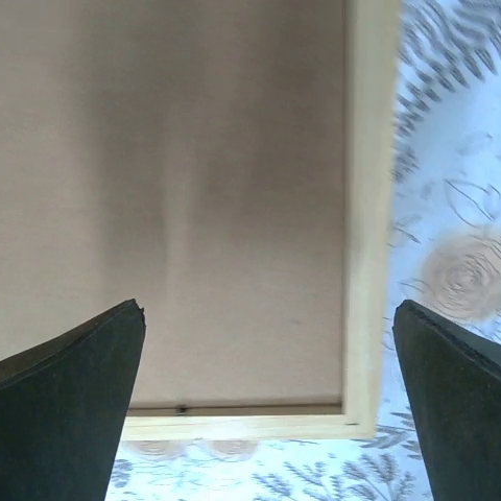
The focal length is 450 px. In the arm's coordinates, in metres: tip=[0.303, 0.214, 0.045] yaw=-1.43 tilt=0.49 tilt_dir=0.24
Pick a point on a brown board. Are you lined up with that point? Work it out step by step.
Brown board: pixel (85, 146)
Going straight down, the gripper lands at: (272, 268)
Gap right in the picture ≈ -0.068 m
Gap up in the picture ≈ 0.049 m
Picture right, in the arm's axes = (cos(yaw), sin(yaw)) = (cos(-1.43), sin(-1.43)) = (0.140, -0.990)
Picture up, in the arm's axes = (-sin(yaw), cos(yaw)) = (0.990, 0.140)
Move = gap right · picture right + gap up · picture up = -0.068 · (0.140, -0.990) + 0.049 · (0.990, 0.140) = (0.039, 0.074) m
Goal = tip + move = (0.303, 0.214) + (0.039, 0.074) = (0.342, 0.288) m
Distance to move = √(0.039² + 0.074²) = 0.084 m
Lined up (within 0.02 m)? 0.084 ≥ 0.02, so no
